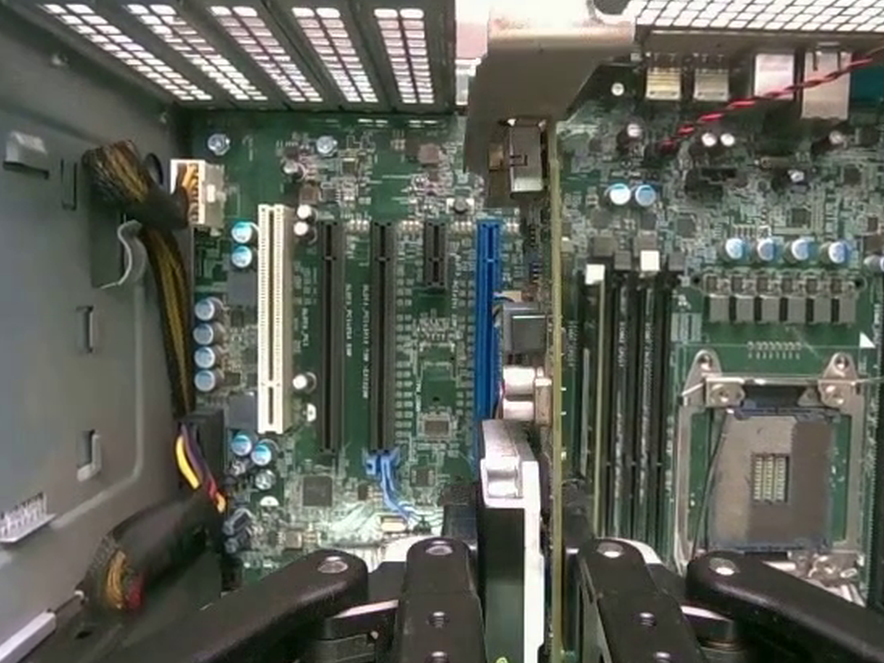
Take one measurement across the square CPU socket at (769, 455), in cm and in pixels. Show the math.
Physical span ≈ 7.8 cm
Edges: (678, 455), (863, 455)
Span in pixels = 863 - 678 = 185 px
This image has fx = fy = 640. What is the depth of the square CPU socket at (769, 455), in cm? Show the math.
Depth = focal length · physical span / span in pixels = 640 · 7.8 / 185 = 27.0 cm
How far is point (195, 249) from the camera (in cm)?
25.4
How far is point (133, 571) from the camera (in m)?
0.189
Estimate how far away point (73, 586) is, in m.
0.188
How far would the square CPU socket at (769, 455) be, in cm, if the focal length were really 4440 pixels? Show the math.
Depth = focal length · physical span / span in pixels = 4440 · 7.8 / 185 = 187.2 cm
